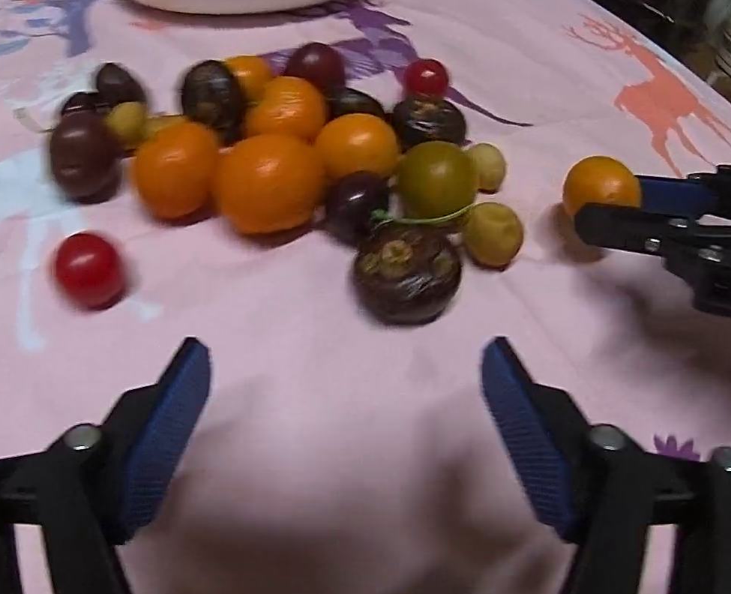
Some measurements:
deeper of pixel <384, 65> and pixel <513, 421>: pixel <384, 65>
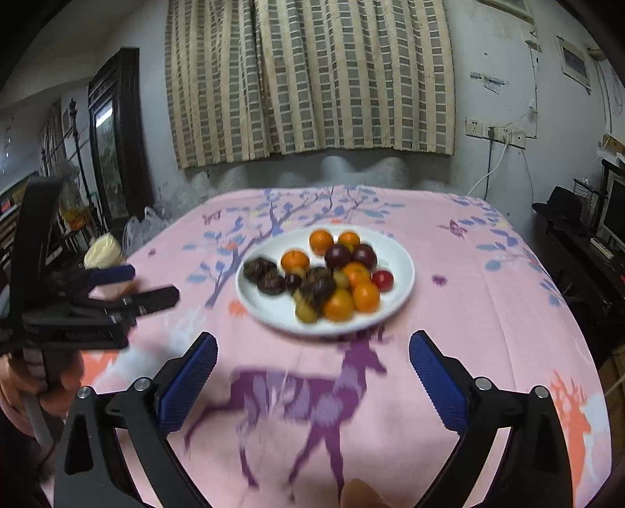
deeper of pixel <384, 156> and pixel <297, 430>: pixel <384, 156>
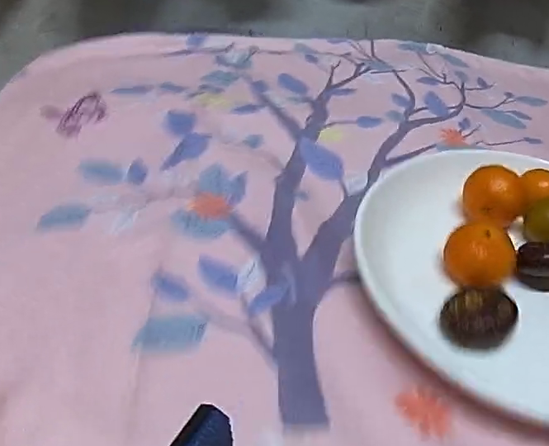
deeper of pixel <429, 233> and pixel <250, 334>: pixel <429, 233>
